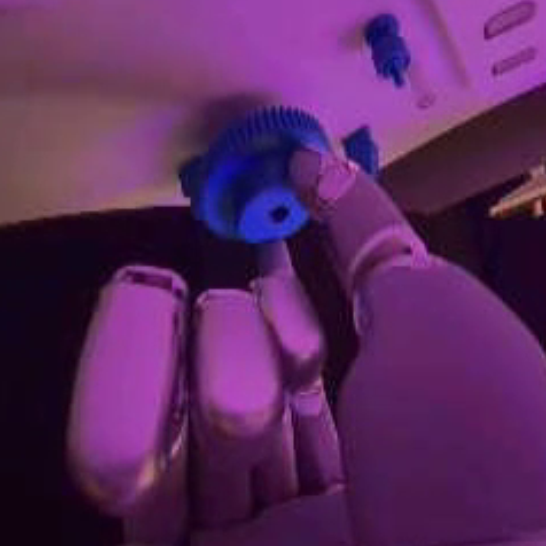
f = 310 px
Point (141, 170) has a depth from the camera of 14 centimetres.
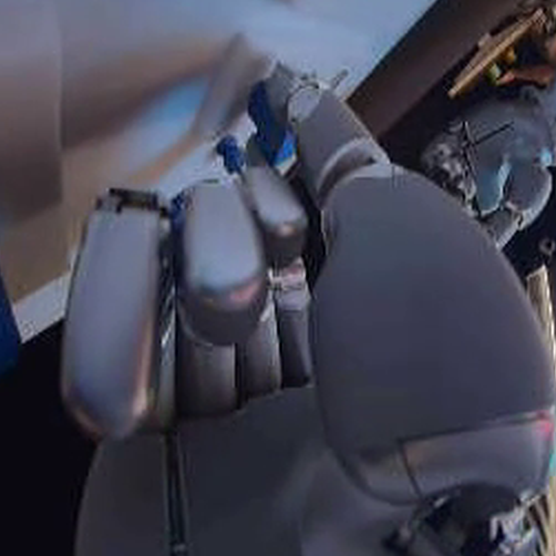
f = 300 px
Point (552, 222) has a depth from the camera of 193 centimetres.
